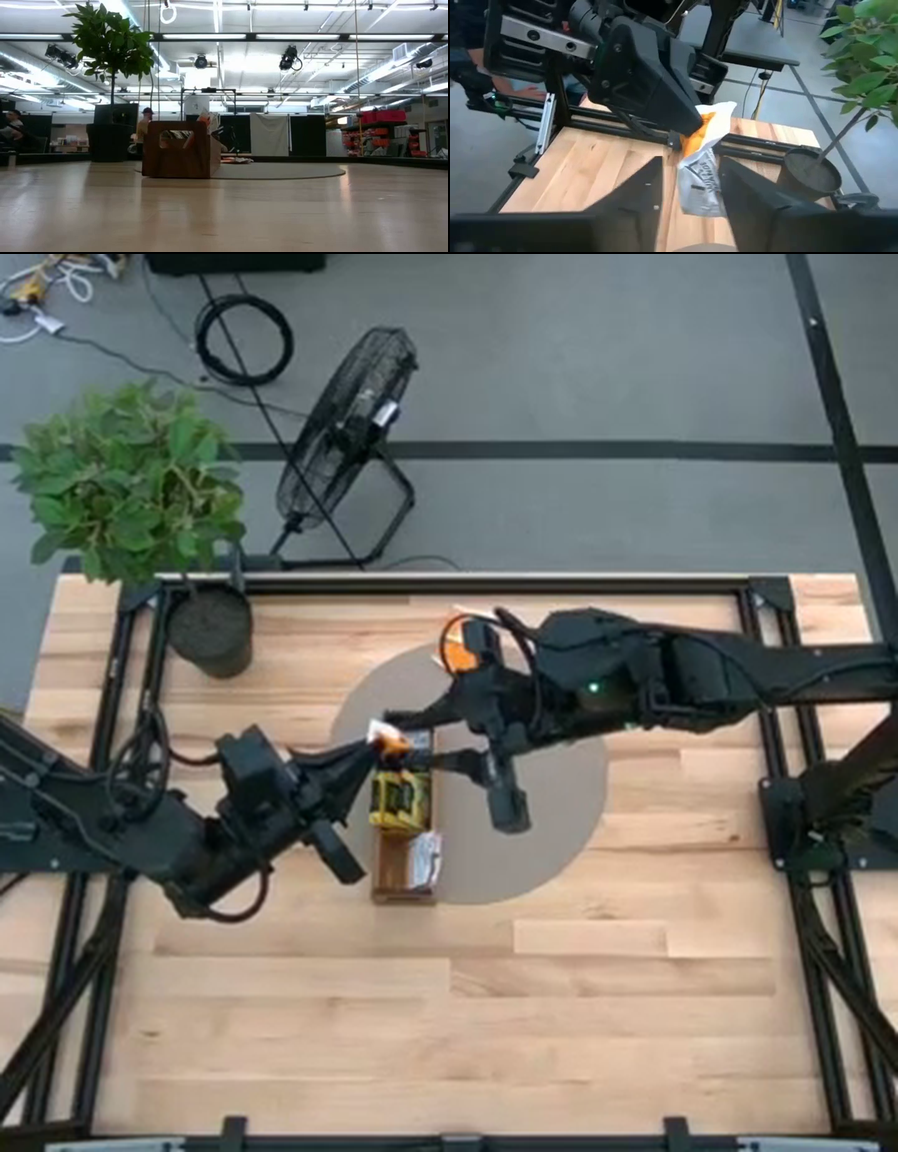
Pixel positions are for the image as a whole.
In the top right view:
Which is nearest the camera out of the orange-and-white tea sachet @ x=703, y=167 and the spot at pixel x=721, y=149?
The orange-and-white tea sachet @ x=703, y=167

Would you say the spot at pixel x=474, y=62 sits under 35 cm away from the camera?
No

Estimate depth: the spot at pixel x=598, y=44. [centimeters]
14.5 cm

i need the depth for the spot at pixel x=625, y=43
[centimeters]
14.0 cm

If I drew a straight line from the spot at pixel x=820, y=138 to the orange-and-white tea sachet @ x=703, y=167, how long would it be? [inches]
96.9 in

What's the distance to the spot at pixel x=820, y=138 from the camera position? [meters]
2.135 m

